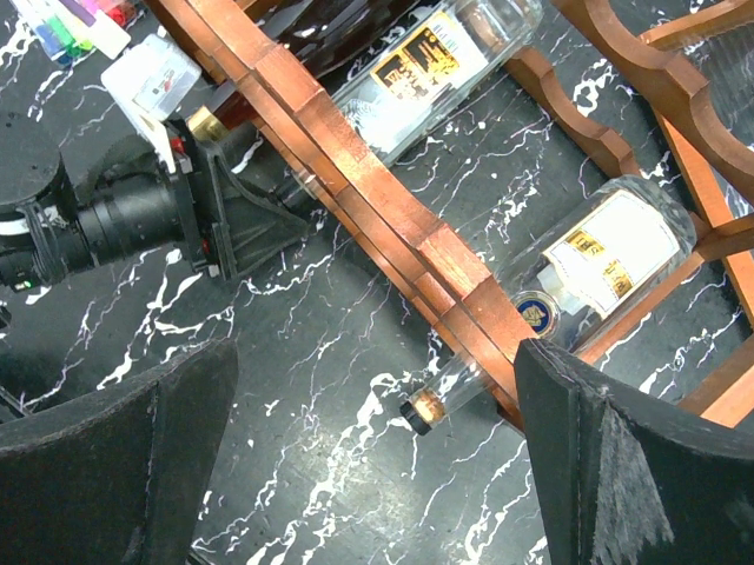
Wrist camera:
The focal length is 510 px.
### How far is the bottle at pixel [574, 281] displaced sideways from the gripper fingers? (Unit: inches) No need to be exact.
Right by 5 in.

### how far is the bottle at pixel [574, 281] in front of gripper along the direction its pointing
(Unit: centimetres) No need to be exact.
Approximately 15 cm.

